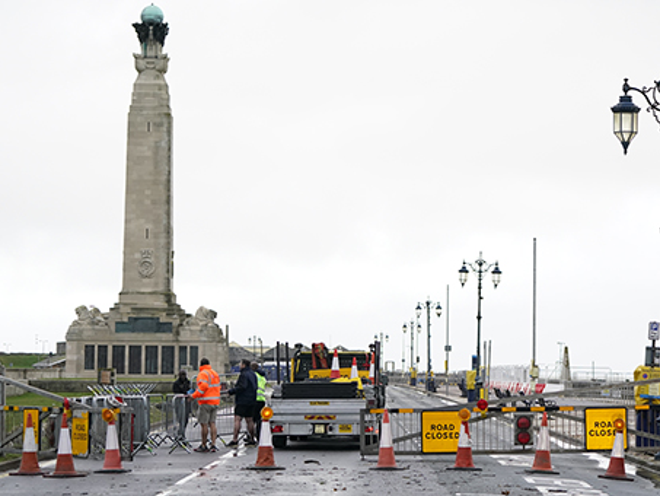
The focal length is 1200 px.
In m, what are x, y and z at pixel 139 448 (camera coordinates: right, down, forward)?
(-3.58, 3.77, 22.74)

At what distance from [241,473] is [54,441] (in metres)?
5.77

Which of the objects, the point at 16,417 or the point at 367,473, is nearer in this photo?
the point at 367,473

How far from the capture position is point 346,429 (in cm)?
2433

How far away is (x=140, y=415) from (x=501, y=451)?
7.39m

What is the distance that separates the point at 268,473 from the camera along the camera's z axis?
61.6 ft

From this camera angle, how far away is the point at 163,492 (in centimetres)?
1576

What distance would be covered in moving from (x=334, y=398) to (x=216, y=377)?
2.44 metres

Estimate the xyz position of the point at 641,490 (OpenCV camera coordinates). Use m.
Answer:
(4.38, 3.41, 16.76)

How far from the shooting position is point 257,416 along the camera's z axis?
26204 millimetres

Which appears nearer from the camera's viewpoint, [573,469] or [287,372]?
[573,469]

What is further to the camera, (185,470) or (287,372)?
(287,372)

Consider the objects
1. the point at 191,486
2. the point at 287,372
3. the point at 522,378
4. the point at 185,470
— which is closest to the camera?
the point at 191,486

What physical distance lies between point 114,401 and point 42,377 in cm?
5168

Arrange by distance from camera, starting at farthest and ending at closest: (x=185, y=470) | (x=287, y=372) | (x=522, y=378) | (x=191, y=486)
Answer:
(x=522, y=378) → (x=287, y=372) → (x=185, y=470) → (x=191, y=486)

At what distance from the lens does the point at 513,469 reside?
20.0 metres

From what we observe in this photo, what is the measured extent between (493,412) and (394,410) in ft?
6.72

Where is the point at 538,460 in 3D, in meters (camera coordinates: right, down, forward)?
(3.40, 3.46, 19.51)

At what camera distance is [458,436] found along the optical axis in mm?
21058

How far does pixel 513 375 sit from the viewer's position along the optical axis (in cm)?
7830

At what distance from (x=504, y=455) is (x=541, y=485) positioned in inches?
264

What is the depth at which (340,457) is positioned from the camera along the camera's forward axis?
22651 mm

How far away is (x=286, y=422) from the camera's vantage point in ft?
80.0
